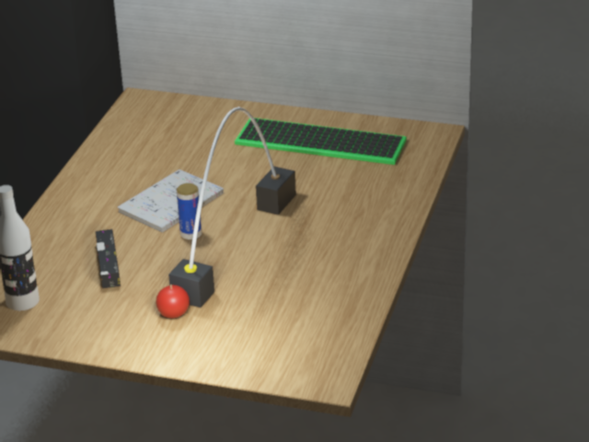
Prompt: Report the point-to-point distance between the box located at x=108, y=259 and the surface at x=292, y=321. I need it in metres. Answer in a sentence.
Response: The 3D distance between the box located at x=108, y=259 and the surface at x=292, y=321 comes to 0.48 metres.

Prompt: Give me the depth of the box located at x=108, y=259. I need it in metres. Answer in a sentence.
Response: In this image, the depth of the box located at x=108, y=259 is roughly 3.71 metres.

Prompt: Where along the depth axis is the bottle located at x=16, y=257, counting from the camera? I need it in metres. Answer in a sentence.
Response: From the lens, the bottle located at x=16, y=257 is about 3.54 metres away.

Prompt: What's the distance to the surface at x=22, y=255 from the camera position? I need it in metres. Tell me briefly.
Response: The surface at x=22, y=255 sits 3.55 metres from the camera.

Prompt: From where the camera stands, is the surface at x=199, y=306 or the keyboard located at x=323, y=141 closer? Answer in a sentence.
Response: The nearer to the camera, of the surface at x=199, y=306 and the keyboard located at x=323, y=141, is the surface at x=199, y=306.

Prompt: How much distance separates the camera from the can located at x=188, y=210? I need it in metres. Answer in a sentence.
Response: Measured from the camera, the can located at x=188, y=210 is 3.79 metres away.

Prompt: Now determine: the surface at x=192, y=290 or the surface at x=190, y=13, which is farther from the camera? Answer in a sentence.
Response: Of the surface at x=192, y=290 and the surface at x=190, y=13, the more remote from the camera is the surface at x=190, y=13.

